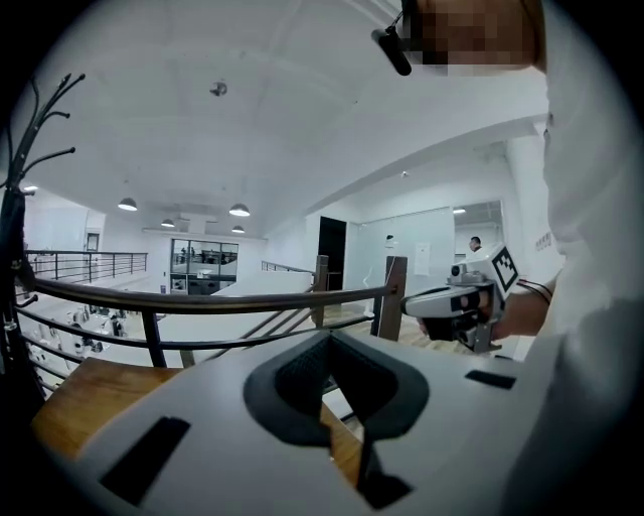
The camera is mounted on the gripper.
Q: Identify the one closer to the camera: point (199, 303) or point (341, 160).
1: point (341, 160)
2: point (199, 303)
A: 2
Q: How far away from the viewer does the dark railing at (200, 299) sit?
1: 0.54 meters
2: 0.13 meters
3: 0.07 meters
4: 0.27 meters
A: 1
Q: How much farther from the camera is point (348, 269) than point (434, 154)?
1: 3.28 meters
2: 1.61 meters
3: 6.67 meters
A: 1
